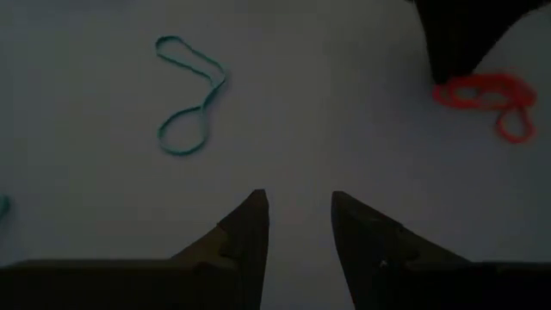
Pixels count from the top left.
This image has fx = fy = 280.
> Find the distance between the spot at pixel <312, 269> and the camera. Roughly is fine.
157 mm.
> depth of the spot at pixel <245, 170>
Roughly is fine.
187 mm.
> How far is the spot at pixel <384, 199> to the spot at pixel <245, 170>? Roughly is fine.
93 mm.
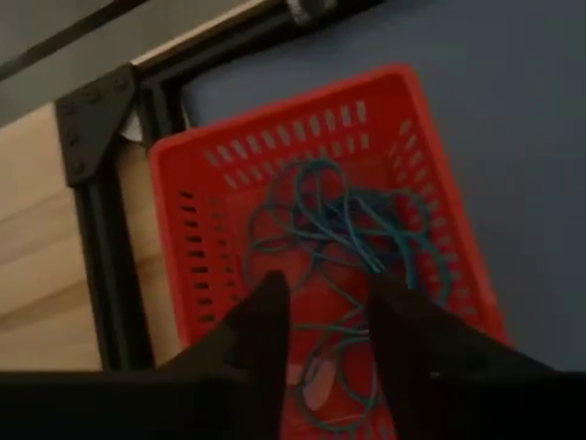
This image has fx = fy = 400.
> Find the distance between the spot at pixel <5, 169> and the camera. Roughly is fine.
291 mm.
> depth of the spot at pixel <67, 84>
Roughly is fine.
1563 mm.
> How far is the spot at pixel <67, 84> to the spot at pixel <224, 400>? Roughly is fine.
1845 mm.
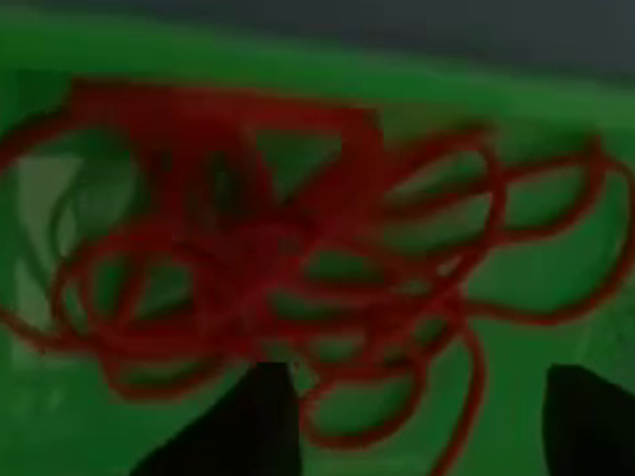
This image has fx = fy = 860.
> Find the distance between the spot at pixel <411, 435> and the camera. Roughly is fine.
189 mm.
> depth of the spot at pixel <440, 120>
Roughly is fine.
154 mm.
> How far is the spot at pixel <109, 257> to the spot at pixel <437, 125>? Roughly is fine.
63 mm.
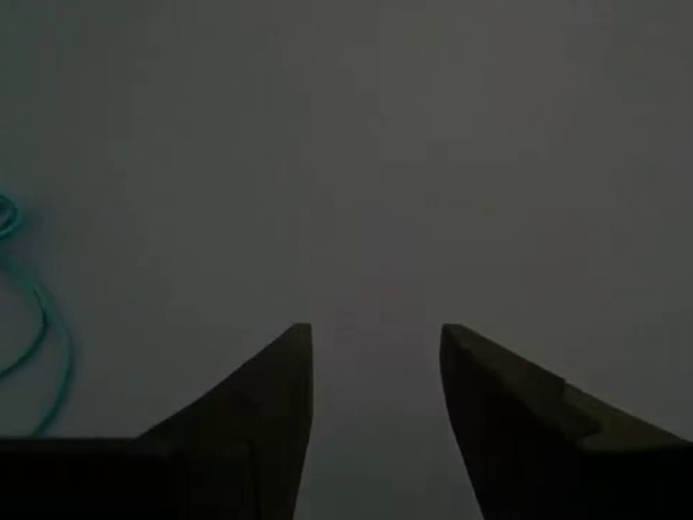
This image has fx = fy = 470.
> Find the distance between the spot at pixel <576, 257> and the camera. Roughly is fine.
190 mm.
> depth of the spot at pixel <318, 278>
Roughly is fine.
181 mm.
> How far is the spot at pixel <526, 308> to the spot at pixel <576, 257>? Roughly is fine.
33 mm.
